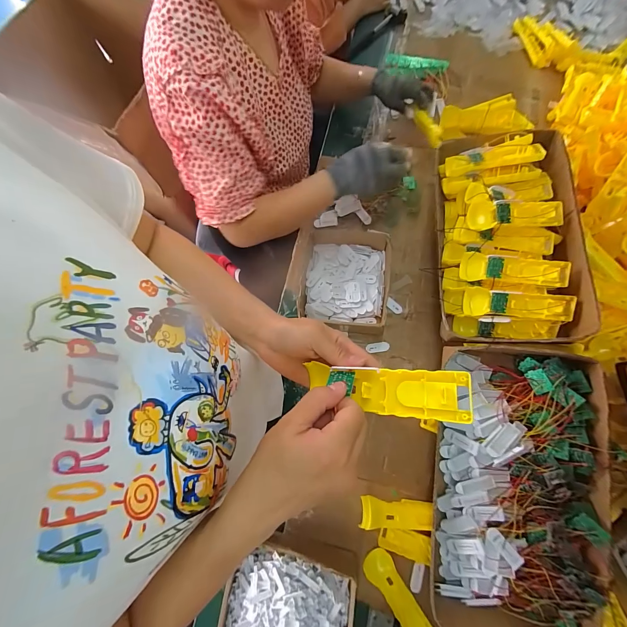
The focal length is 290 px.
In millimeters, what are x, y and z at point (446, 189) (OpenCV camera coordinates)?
(260, -241, 564)

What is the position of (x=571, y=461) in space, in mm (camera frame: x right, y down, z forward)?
(376, 216, 422)

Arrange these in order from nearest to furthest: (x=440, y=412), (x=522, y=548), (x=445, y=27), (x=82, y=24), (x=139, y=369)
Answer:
(x=139, y=369) < (x=440, y=412) < (x=522, y=548) < (x=445, y=27) < (x=82, y=24)

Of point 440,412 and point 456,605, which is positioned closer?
point 440,412

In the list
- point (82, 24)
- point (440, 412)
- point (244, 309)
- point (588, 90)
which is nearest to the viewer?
point (440, 412)

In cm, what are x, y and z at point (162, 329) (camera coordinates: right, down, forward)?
(-11.1, 1.2, 21.3)

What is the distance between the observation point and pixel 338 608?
44.9 cm

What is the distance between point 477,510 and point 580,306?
36.4cm

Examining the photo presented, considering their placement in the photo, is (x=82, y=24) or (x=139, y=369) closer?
(x=139, y=369)

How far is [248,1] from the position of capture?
426mm

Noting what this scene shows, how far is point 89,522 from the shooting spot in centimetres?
16.2

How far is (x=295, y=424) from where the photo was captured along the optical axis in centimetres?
23.4

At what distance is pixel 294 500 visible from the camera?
21.3cm

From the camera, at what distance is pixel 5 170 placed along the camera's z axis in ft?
0.512

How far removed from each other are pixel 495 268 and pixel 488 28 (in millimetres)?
825

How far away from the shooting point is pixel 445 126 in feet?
2.344

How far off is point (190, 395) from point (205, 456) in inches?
1.97

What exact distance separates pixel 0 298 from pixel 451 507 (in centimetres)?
59.1

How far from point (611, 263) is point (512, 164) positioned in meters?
0.260

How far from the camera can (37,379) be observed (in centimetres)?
15.4

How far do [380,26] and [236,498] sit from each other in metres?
1.201

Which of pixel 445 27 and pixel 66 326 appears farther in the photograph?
pixel 445 27

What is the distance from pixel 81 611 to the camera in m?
0.149
